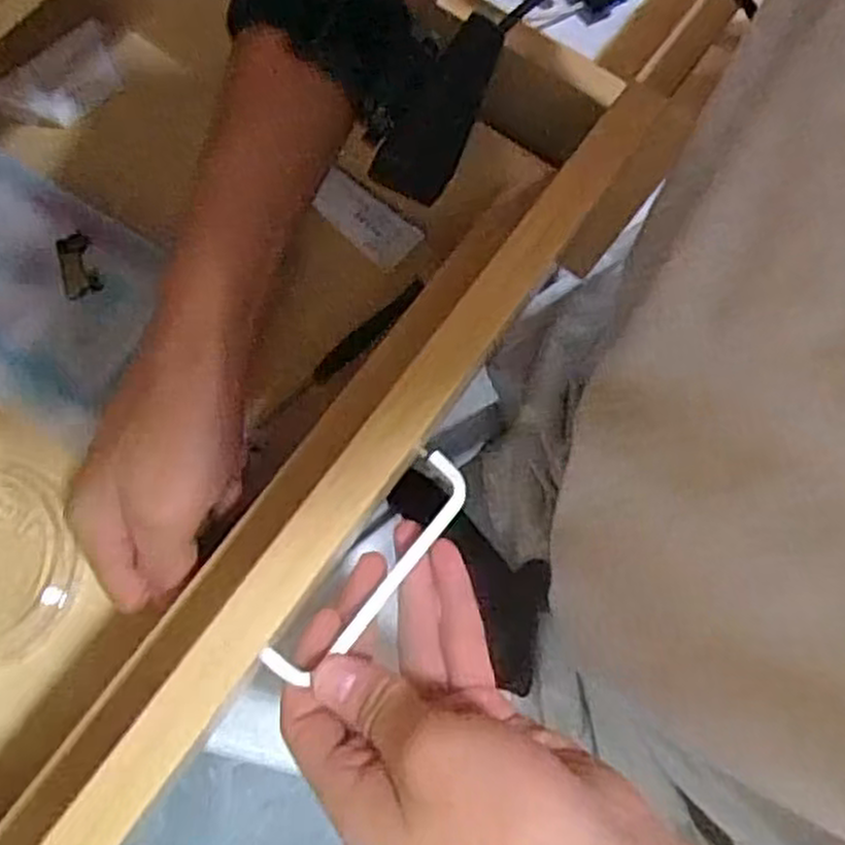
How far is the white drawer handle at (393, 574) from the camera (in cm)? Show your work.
Endpoints: (454, 465), (279, 680)
True span: about 10.5 cm
Span in the image = sqrt((454 - 279)^2 + (680 - 465)^2) = 277 px
Focal length: about 780 px
Depth = focal length * true span / span in the image = 780 * 10.5 / 277 = 29.6 cm
